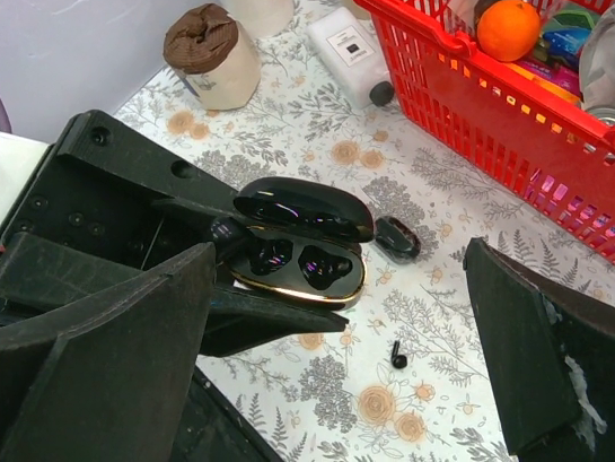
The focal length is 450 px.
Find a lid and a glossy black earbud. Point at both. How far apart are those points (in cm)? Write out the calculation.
Lid: at (307, 208), depth ≈ 15.7 cm
Glossy black earbud: at (323, 269), depth ≈ 16.4 cm
Offset in the image plane ≈ 2.3 cm
Depth offset = 16.4 − 15.7 = 0.7 cm
Total distance = √(offset in the image plane² + depth offset²) = √(2.3² + 0.7²) = 2.4 cm
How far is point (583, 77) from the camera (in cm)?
50.8
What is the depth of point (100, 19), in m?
0.70
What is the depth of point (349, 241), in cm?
16.8
